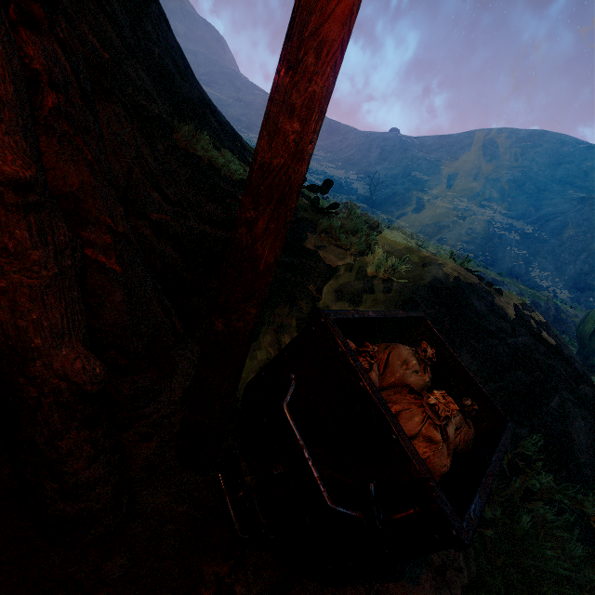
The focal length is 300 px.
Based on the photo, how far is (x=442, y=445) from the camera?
1396 millimetres

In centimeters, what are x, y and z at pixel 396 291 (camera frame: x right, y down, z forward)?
(123, -8, 371)

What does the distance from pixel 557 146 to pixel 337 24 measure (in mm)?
93408

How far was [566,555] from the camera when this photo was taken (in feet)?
8.66

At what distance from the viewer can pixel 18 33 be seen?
4.31 ft

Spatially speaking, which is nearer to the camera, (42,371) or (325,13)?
(325,13)

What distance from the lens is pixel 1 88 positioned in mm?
1109

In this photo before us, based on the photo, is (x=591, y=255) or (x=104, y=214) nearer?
(x=104, y=214)

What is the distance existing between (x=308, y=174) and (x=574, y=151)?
5796cm

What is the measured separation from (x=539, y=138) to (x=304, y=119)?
323 ft

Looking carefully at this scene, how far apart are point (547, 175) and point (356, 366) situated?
8242cm

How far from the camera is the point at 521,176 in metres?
62.7

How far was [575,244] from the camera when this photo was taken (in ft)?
135

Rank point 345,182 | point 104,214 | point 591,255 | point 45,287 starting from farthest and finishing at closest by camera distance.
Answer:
1. point 345,182
2. point 591,255
3. point 104,214
4. point 45,287

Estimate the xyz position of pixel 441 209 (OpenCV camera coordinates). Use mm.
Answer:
(23733, -14516, 49156)

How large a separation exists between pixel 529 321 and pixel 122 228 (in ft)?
20.2

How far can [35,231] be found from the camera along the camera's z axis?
3.90 ft

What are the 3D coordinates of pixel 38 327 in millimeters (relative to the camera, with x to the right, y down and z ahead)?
(-1067, 125, 1227)

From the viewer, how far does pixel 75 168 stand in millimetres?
1485

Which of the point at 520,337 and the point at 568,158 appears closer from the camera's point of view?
the point at 520,337

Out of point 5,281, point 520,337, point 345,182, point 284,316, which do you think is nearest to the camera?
point 5,281

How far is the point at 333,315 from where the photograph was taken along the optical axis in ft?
4.88

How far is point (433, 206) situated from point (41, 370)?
56.4m
